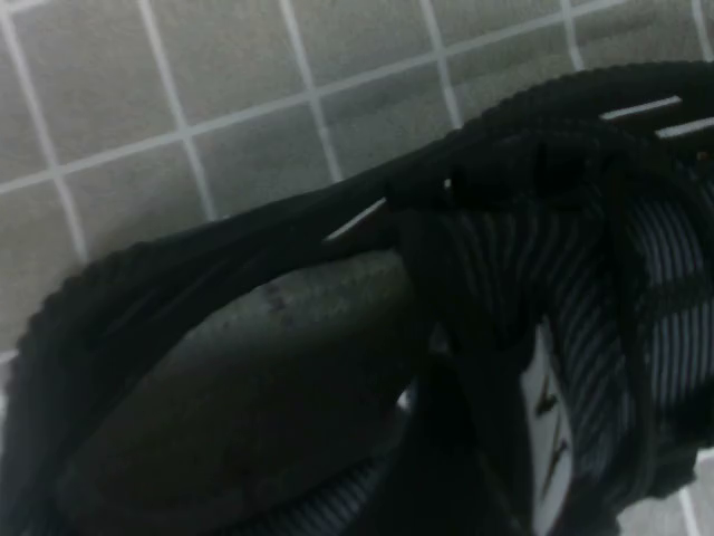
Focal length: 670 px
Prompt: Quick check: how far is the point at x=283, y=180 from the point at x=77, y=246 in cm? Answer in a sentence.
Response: Measured in 3D, the distance from the point at x=283, y=180 to the point at x=77, y=246 is 6 cm.

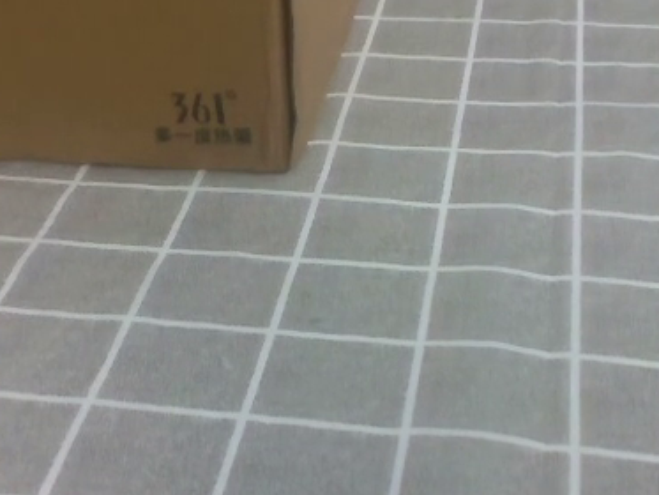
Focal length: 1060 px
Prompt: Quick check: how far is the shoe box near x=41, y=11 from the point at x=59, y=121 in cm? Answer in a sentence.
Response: Measured in 3D, the distance from the shoe box near x=41, y=11 to the point at x=59, y=121 is 5 cm.

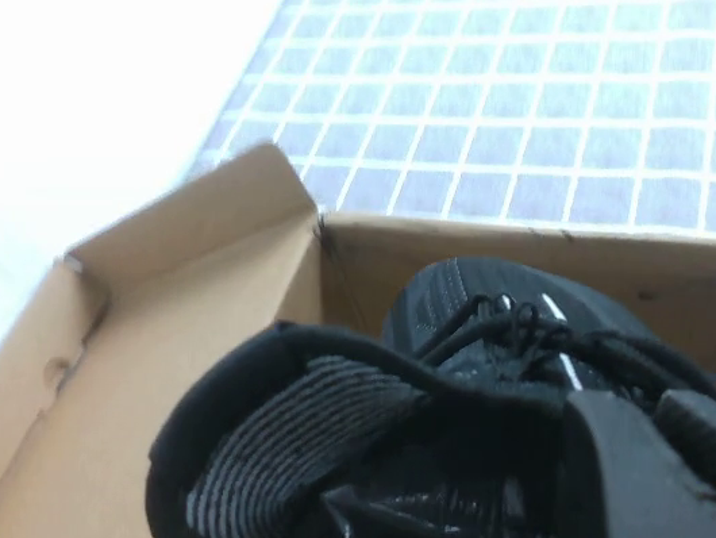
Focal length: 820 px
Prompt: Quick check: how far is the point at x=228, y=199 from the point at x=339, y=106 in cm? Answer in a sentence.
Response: Measured in 3D, the distance from the point at x=228, y=199 to the point at x=339, y=106 is 27 cm.

